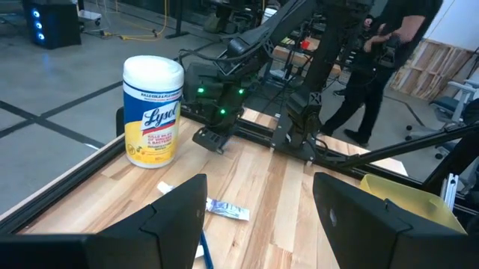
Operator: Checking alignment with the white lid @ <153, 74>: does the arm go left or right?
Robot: left
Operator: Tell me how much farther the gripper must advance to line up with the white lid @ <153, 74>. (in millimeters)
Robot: 330mm
